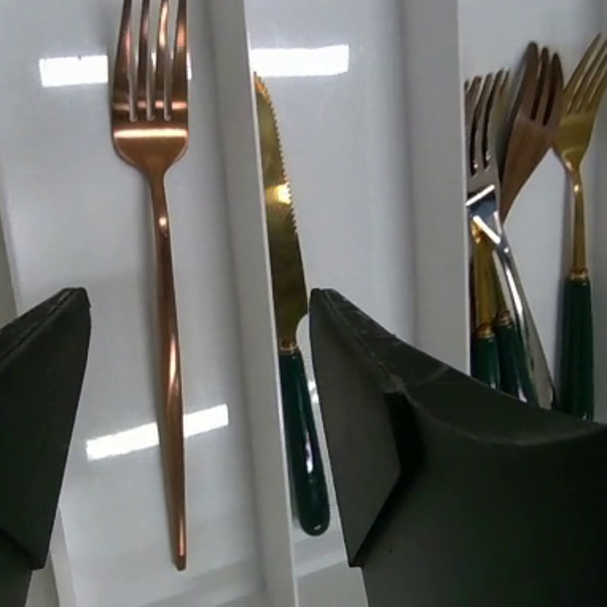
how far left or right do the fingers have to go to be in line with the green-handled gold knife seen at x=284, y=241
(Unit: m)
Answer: right: 0.031m
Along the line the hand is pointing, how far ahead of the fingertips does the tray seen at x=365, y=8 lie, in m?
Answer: 0.135m
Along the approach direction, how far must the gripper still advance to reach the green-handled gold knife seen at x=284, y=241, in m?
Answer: 0.066m
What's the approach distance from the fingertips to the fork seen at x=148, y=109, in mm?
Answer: 86mm
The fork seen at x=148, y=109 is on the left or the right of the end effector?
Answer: left
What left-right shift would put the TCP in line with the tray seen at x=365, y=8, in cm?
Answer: right: 6.2cm
